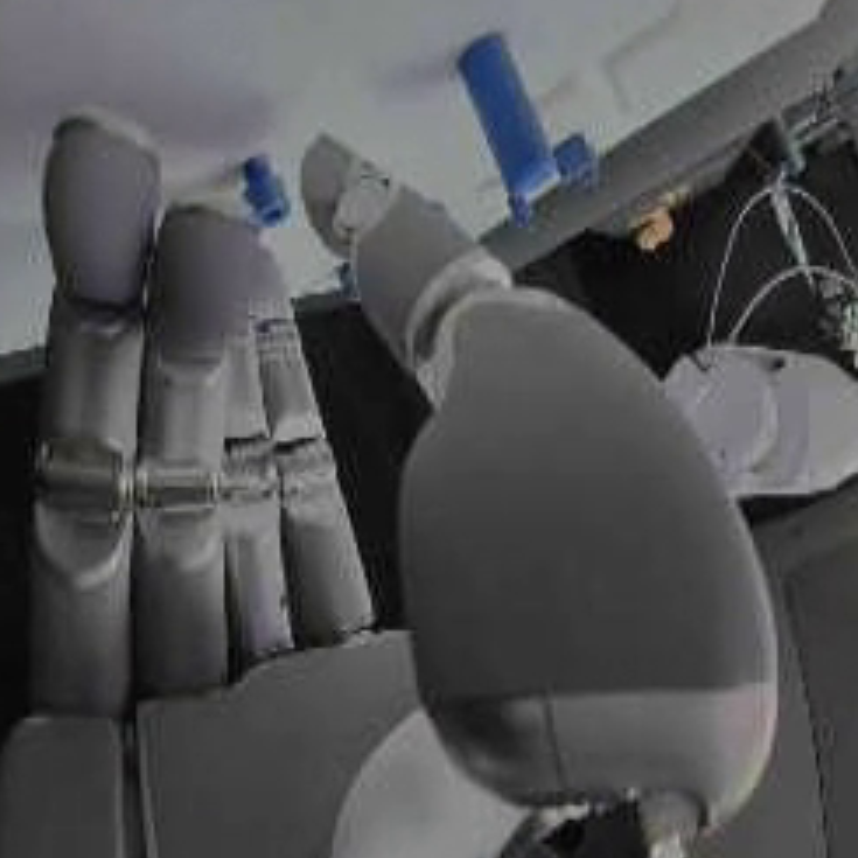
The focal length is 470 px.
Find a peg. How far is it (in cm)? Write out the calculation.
Location: (499, 117)
Opposite edges: (478, 41), (538, 198)
Span in pixels = √((538 - 478)² + (198 - 41)²) = 168 px
Physical span ≈ 4.1 cm
Distance from the camera = focal length × physical span / span in pixels = 470 × 4.1 / 168 = 11.5 cm
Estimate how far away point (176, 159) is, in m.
0.119
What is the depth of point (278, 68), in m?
0.108
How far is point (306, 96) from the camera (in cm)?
12.5
